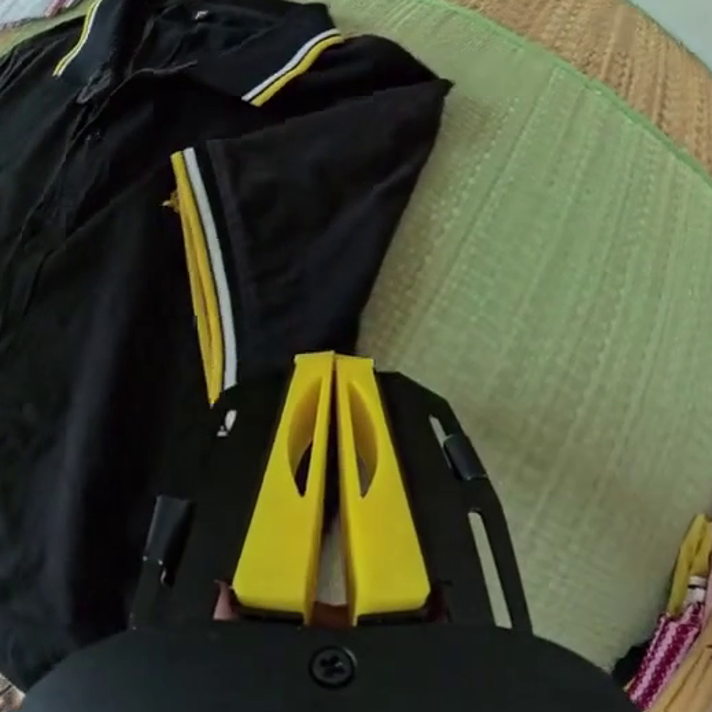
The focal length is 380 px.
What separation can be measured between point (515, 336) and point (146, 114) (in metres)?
0.29

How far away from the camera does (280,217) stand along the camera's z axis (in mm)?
221

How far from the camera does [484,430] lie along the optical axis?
213mm

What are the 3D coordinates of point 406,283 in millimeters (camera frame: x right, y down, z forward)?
(30, -43, 224)

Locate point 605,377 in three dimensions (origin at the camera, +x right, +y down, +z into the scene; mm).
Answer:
(164, 13, 223)

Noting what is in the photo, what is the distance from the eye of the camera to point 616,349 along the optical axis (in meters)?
0.23

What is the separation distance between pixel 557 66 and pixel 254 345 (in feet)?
1.14

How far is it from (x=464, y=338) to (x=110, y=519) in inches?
9.26

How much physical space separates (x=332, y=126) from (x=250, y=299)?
12.9 cm

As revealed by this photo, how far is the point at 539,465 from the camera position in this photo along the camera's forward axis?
211mm

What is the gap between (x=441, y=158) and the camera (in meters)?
0.24

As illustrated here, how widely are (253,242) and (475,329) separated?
141mm

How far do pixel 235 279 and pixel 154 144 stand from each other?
0.403 ft

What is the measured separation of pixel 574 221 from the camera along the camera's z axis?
0.782ft

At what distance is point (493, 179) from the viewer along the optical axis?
0.24 metres

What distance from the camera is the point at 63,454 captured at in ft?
0.62

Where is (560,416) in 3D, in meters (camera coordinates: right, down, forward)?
(0.126, 0.036, 0.217)

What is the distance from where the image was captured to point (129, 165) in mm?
218
